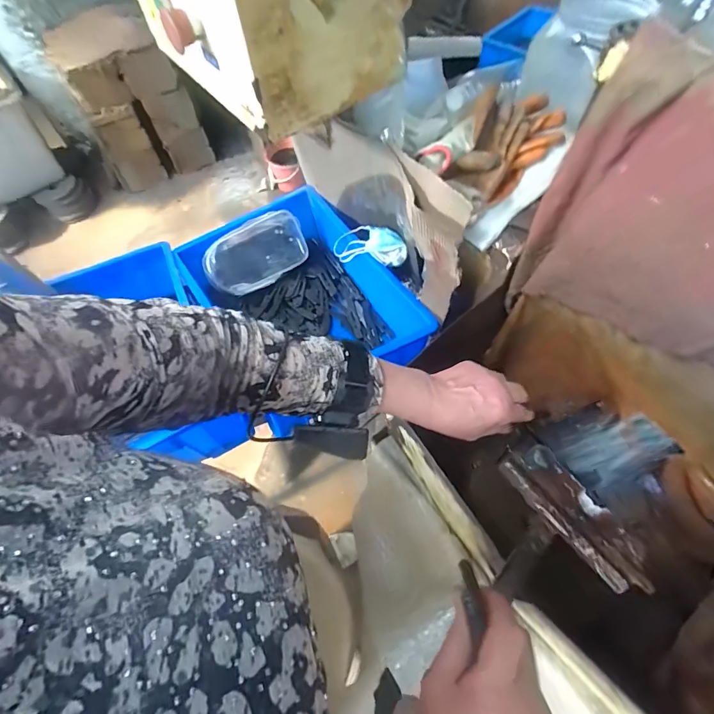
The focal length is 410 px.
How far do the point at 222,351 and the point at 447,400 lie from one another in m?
0.220

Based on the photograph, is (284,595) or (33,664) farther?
(284,595)

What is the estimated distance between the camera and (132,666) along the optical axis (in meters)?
0.147

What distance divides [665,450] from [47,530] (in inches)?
21.72

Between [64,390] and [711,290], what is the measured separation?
48.9 centimetres

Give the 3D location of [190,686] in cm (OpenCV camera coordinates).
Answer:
(-6.4, 12.7, 15.6)

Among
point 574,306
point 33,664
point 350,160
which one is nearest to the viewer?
point 33,664

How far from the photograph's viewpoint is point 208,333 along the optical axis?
0.290m

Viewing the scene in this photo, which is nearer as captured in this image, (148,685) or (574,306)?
(148,685)

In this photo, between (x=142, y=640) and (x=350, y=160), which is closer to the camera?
(x=142, y=640)

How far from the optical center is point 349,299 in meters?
0.820

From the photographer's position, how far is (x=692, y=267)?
1.203 ft

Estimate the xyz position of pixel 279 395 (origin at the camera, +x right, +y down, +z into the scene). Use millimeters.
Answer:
(-65, 32, 337)

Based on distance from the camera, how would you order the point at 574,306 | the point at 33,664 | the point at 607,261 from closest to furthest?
1. the point at 33,664
2. the point at 607,261
3. the point at 574,306

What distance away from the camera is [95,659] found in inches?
5.61

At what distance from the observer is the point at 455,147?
567 millimetres

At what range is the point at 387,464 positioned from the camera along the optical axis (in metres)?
0.559

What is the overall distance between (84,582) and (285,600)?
89 millimetres

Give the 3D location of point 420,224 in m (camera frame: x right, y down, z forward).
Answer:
(0.085, -0.176, 0.539)

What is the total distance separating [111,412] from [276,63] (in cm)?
35.5

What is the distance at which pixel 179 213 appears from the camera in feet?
6.587

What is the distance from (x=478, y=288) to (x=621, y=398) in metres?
0.246

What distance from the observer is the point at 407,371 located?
406mm
